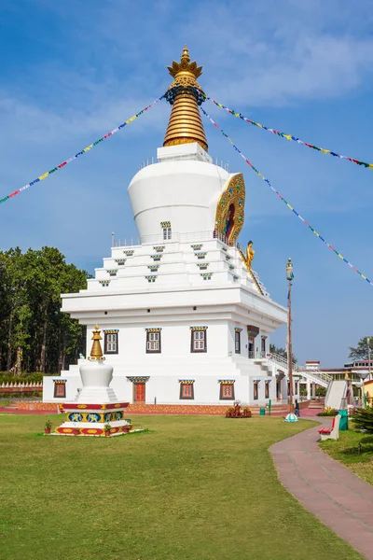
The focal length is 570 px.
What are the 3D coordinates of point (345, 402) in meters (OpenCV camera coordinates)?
(5.50, 4.24, 19.62)

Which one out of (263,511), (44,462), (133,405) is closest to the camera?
(263,511)

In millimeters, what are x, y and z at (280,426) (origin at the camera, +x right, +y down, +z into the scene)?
(3652, 5687, 22109)

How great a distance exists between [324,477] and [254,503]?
2.74 metres

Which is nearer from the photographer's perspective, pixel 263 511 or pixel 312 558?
pixel 312 558

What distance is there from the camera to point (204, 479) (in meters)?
10.6

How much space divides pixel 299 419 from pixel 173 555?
68.6ft

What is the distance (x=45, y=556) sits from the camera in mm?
6219

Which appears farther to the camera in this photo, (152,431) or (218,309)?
(218,309)

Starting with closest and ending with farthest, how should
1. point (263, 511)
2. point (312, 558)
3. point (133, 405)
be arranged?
point (312, 558)
point (263, 511)
point (133, 405)

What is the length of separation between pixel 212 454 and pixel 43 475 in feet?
14.7

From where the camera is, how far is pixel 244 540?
670cm

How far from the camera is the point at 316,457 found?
1334 cm

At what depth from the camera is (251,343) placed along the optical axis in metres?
37.5

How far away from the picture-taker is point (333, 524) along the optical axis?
289 inches

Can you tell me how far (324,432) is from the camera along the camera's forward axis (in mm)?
16734

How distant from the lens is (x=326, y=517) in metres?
7.68

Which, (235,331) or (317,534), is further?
(235,331)

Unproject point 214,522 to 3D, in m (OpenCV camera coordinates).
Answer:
(0.38, 3.21, 7.53)

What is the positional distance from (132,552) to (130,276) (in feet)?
99.5

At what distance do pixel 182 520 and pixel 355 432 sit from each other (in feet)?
38.0

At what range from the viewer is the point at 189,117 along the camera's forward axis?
41.2 metres

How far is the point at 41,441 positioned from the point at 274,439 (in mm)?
6991
